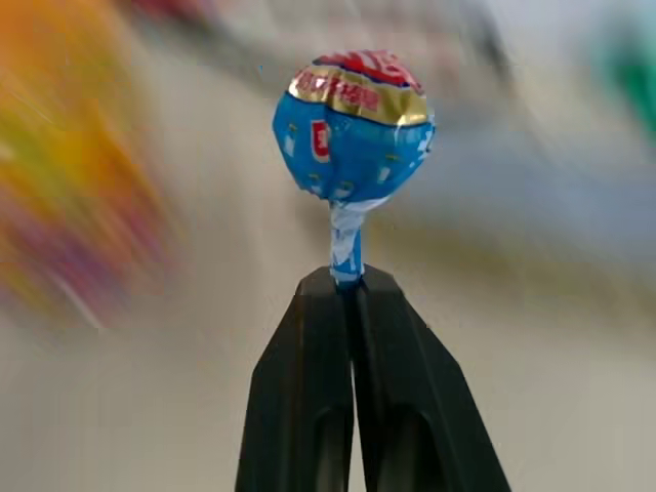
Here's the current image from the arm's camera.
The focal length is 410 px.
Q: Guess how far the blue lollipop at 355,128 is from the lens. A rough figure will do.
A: 8 cm
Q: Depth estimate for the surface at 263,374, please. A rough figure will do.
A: 6 cm
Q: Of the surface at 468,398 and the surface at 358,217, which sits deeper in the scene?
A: The surface at 358,217
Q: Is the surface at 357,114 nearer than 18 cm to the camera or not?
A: Yes
